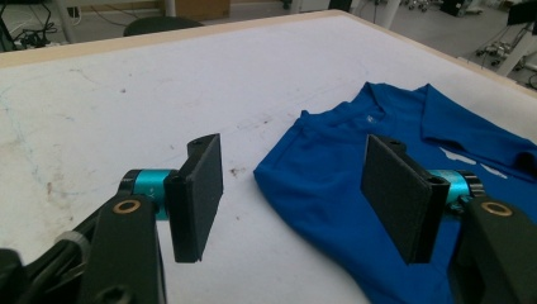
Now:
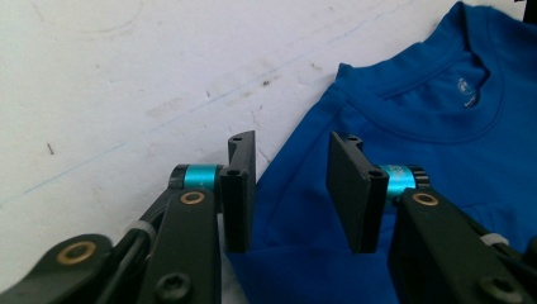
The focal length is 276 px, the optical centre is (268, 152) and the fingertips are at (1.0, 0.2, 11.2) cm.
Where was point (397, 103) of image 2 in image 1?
[334, 127]
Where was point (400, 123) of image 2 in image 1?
[335, 135]
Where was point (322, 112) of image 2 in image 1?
[293, 129]
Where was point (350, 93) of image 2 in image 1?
[307, 121]
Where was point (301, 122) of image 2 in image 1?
[284, 135]
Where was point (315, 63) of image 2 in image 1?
[290, 113]
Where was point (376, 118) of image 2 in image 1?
[322, 132]
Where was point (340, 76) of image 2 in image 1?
[301, 115]
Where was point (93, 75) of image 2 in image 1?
[184, 120]
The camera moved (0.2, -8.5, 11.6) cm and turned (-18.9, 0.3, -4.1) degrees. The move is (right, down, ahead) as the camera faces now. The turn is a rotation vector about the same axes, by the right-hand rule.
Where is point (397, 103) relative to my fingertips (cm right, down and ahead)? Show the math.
In image 1: (334, 127)
Lens distortion: small
Corrected for the turn = (334, 127) rotated by (18.9, -0.3, 4.1) degrees = (343, 34)
Disparity in y = 34 - 103 = -69 px
Pixels from centre = 34 - 152 = -118 px
Depth = (focal length · move down - pixels from centre · move ahead) / disparity = (276 · (-8.5) - (-118) · 11.6) / (-69) = (-2346 - (-1368.8)) / (-69) = -977.2 / (-69) = 14.2 cm
Right of the camera = (x - centre x) · depth / focal length = (397 - 268) · 14.2 / 276 = 6.6 cm
Down from the camera = (y - centre y) · depth / focal length = (103 - 152) · 14.2 / 276 = -2.5 cm
From the fingertips = (right, down, depth) - fingertips = (6.6, -2.5, 14.2) - (1.0, 0.2, 11.2) = (5.6, -2.7, 3.0) cm
Would closing now pinch that exact spot? no
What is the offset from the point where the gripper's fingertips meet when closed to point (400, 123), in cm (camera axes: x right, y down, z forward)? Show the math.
In image 1: (335, 135)
Lens distortion: small
Corrected for the turn = (335, 135) rotated by (18.9, -0.3, 4.1) degrees = (343, 44)
Disparity in y = 44 - 123 = -79 px
Pixels from centre = 44 - 152 = -108 px
Depth = (focal length · move down - pixels from centre · move ahead) / disparity = (276 · (-8.5) - (-108) · 11.6) / (-79) = (-2346 - (-1252.8)) / (-79) = -1093.2 / (-79) = 13.8 cm
Right of the camera = (x - centre x) · depth / focal length = (400 - 268) · 13.8 / 276 = 6.6 cm
Down from the camera = (y - centre y) · depth / focal length = (123 - 152) · 13.8 / 276 = -1.5 cm
From the fingertips = (right, down, depth) - fingertips = (6.6, -1.5, 13.8) - (1.0, 0.2, 11.2) = (5.6, -1.7, 2.6) cm
Would closing now pinch that exact spot? no
